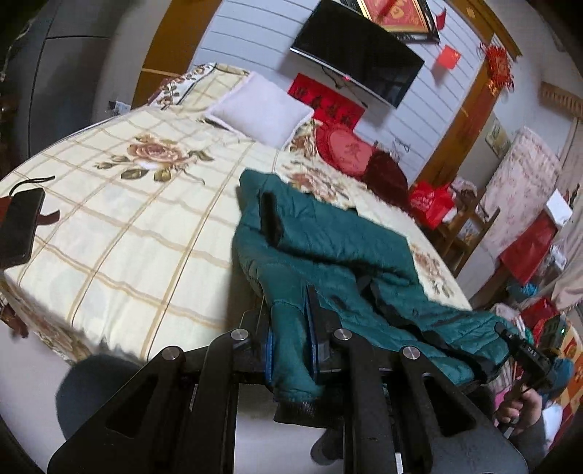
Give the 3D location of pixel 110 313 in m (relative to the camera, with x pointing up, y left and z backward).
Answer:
(-0.080, 0.192, -0.176)

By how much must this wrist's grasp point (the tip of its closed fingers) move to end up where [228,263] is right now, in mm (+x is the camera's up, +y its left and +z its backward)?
(-1, 89, -191)

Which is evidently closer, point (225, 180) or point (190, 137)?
point (225, 180)

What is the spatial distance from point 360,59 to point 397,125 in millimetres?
550

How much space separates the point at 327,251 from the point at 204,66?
1208mm

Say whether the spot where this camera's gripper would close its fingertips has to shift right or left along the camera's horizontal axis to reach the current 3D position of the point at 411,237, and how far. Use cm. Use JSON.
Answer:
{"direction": "right", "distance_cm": 52.4}

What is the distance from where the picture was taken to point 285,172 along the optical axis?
727 millimetres

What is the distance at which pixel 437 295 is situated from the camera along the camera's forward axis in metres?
0.570

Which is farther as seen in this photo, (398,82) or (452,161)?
(452,161)

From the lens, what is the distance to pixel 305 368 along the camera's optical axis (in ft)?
0.231

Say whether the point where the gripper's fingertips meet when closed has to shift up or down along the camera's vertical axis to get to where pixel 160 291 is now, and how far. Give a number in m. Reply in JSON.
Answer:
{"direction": "down", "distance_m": 0.027}

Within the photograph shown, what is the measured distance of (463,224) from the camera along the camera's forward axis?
3.985 ft

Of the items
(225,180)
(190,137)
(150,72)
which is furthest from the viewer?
(150,72)

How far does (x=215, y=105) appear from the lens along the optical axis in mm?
809

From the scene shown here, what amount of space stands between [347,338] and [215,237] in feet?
1.018

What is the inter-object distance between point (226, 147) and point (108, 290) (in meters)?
0.597

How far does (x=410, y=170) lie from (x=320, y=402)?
1.796 meters

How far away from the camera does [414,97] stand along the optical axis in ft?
3.708

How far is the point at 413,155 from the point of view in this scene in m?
1.410

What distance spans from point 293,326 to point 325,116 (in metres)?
1.441

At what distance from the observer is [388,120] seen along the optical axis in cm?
125.6

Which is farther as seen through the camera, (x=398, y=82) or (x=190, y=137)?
(x=398, y=82)

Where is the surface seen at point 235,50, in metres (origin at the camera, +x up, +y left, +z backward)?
(1.102, 0.312, -0.937)

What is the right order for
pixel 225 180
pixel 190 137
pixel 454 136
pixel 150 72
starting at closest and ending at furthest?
1. pixel 225 180
2. pixel 190 137
3. pixel 150 72
4. pixel 454 136

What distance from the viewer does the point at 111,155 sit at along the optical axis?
1.204 ft

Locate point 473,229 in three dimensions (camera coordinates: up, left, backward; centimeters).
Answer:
(7.4, -139.8, -127.5)

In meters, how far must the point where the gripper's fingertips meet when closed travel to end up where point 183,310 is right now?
0.165
